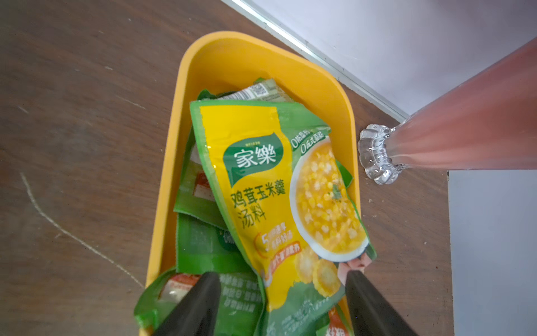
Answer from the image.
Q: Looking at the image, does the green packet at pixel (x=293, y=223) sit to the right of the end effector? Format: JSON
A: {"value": true}
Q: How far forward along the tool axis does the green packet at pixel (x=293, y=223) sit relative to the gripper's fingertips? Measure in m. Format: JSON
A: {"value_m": 0.042}
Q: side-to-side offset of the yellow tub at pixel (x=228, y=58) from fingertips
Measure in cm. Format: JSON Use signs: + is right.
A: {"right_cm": -4.3}
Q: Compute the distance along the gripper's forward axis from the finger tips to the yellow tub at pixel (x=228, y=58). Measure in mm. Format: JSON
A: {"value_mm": 129}
